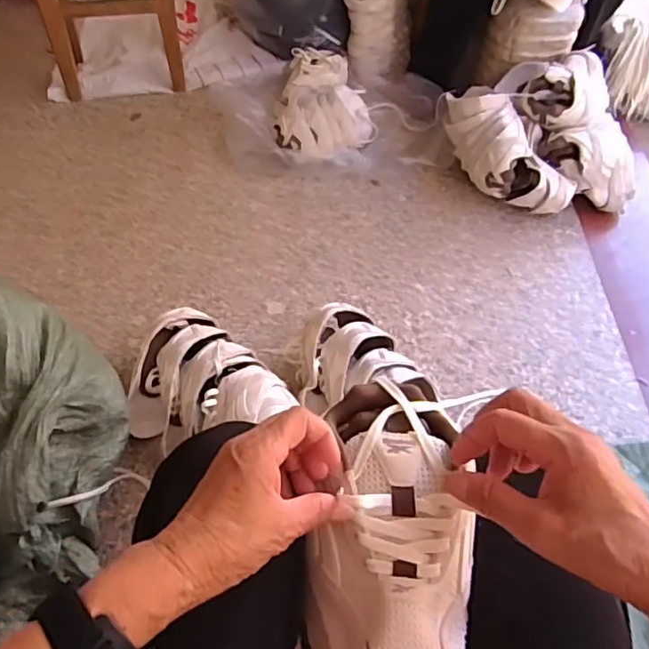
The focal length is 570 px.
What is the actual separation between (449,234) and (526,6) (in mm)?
508

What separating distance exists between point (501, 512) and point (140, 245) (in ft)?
3.155

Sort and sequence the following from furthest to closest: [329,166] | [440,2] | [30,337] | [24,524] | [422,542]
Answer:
[440,2], [329,166], [30,337], [24,524], [422,542]

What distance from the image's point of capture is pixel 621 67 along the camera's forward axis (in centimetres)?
147.8

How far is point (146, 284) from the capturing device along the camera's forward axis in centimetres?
107.1

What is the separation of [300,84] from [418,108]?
306mm

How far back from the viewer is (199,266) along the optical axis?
3.640ft

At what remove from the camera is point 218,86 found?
1.317 metres

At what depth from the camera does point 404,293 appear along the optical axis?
1099mm

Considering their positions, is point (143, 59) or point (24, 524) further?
point (143, 59)

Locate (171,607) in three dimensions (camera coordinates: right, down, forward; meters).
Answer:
(-0.081, 0.149, 0.300)

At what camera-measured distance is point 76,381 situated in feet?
2.448

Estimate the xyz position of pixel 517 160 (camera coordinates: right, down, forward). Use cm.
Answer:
(39.5, -33.8, 118.8)

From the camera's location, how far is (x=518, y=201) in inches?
48.38

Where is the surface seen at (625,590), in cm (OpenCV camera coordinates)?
(15.1, 13.4, 30.6)

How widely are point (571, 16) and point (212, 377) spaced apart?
3.611 feet

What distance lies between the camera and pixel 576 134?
1182 millimetres

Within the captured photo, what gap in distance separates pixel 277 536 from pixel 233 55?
4.976 feet

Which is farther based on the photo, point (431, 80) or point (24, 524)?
point (431, 80)

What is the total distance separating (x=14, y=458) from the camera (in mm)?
681

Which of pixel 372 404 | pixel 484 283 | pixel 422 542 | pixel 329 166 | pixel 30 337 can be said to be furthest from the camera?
pixel 329 166

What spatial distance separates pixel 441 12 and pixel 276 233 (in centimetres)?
75.5

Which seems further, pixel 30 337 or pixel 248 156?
pixel 248 156
